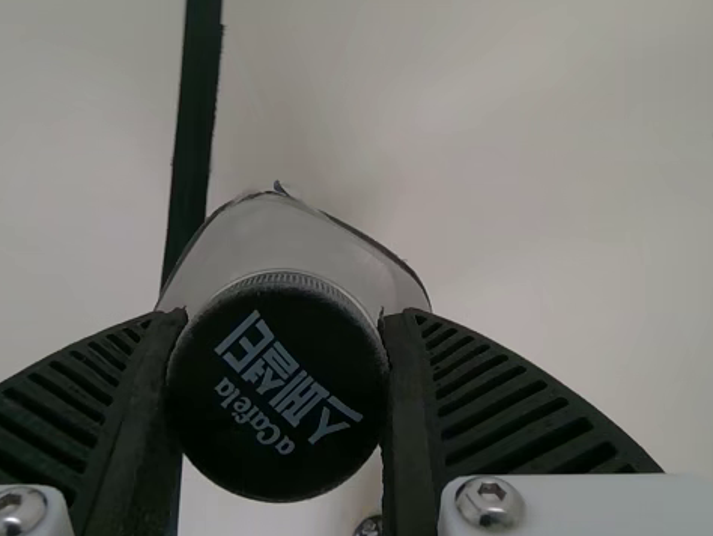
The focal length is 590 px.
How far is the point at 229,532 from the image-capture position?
0.293 meters

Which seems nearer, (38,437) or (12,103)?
(38,437)

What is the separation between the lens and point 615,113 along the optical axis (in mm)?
310

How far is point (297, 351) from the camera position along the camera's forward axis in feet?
0.311

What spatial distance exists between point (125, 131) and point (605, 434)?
0.887 feet

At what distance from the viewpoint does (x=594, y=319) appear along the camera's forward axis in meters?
0.310

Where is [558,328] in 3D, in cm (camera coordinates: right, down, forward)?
(10.4, 3.2, 30.8)

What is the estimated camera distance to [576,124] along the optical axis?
0.309 m

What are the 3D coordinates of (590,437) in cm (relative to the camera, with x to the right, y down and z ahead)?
(3.1, 2.3, 7.9)

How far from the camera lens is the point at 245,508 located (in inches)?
11.57

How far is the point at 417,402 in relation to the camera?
8.9cm

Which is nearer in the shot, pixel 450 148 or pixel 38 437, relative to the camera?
pixel 38 437

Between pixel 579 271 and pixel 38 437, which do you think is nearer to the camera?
pixel 38 437

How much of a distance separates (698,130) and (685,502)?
11.98 inches

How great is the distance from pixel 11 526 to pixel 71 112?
10.69 inches

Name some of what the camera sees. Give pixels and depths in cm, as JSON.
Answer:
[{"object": "round black cap", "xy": [277, 395], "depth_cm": 9.6}]

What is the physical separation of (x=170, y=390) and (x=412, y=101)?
0.238 metres

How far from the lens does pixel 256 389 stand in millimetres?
96
